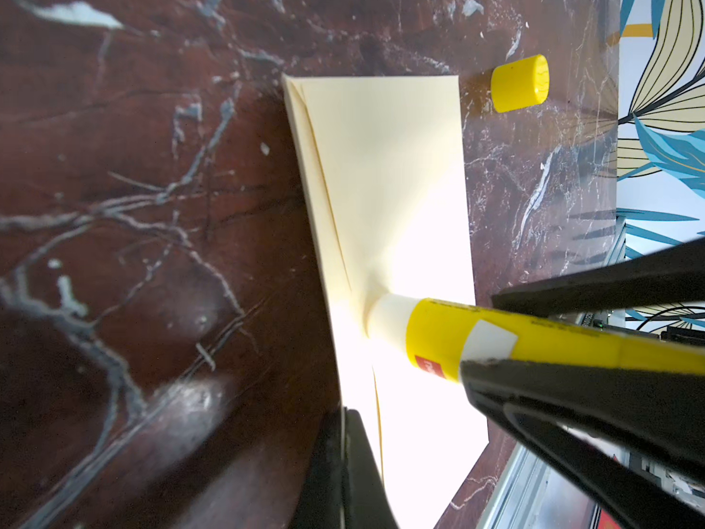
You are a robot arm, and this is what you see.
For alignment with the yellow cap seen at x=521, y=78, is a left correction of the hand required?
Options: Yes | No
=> No
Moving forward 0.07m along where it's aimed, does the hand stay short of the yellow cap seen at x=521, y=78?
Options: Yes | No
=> Yes
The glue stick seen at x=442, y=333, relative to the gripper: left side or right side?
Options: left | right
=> right
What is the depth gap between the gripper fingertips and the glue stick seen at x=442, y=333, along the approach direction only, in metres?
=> 0.016m.
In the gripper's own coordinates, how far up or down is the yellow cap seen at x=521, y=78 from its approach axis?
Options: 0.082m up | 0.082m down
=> 0.082m up
